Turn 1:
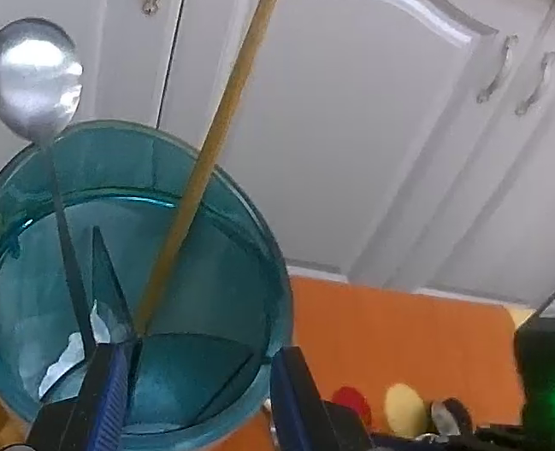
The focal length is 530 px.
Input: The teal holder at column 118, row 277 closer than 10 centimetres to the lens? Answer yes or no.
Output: No.
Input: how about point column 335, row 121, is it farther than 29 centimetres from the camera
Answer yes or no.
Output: Yes.
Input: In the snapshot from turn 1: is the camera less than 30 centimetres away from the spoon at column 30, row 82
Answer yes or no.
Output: Yes.
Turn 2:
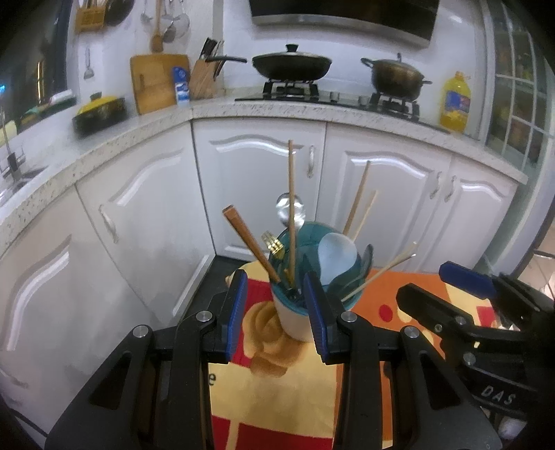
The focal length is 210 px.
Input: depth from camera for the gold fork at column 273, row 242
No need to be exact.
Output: 26 centimetres.
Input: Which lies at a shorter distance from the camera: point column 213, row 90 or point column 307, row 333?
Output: Point column 307, row 333.
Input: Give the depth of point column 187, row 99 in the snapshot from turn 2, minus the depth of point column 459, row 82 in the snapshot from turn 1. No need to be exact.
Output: 18 centimetres.
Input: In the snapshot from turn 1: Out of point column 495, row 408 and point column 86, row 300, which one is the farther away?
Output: Point column 495, row 408.
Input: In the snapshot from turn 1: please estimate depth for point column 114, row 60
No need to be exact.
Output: 61 centimetres.
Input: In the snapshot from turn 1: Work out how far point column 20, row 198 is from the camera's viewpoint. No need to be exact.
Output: 18 centimetres.
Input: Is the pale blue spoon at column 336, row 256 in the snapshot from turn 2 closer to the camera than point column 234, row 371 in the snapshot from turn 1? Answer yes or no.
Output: No.
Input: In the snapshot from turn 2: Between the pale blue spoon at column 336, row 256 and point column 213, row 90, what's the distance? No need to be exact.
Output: 101 centimetres.
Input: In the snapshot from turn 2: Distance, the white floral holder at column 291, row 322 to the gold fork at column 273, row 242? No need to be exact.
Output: 10 centimetres.
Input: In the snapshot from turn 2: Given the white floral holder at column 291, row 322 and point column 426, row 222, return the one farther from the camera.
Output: Point column 426, row 222.
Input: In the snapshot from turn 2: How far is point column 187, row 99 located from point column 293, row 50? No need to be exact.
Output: 54 centimetres.
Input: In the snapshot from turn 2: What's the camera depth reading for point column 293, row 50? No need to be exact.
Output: 64 centimetres.
